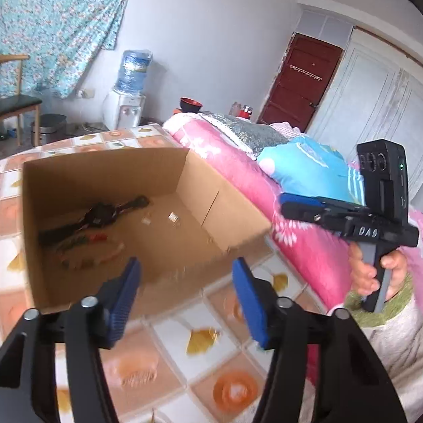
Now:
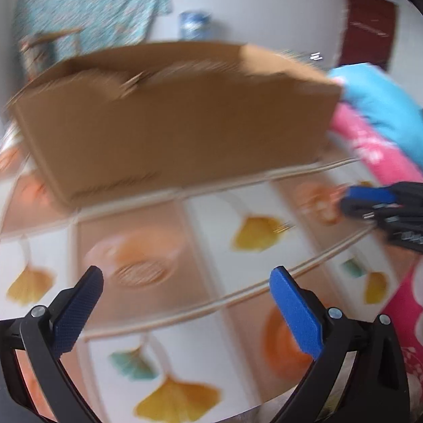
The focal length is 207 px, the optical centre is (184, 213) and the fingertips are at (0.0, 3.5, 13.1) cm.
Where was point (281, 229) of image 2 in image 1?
[215, 335]
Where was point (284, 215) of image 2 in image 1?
[215, 325]
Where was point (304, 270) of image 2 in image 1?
[231, 357]
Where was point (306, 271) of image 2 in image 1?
[233, 357]
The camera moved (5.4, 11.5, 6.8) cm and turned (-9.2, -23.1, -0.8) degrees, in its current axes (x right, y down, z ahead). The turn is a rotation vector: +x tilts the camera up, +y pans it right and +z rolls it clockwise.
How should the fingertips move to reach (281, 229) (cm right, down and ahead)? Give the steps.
Same point in image 1: (215, 335)
Lens distortion: too large to triangulate
Depth: about 16.3 cm
Right of the camera: about 8.4 cm
Down from the camera: about 1.4 cm
Offset = (right, down, depth) - fingertips = (8.4, 1.4, 16.3) - (0.0, 3.5, 13.1) = (8.4, -2.1, 3.2) cm
Between the fingers? no
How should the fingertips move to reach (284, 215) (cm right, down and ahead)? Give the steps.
Same point in image 1: (215, 325)
Lens distortion: too large to triangulate
Depth: about 17.2 cm
Right of the camera: about 9.1 cm
Down from the camera: about 0.2 cm
Offset = (right, down, depth) - fingertips = (9.1, 0.2, 17.2) - (0.0, 3.5, 13.1) = (9.1, -3.3, 4.1) cm
Between the fingers? no
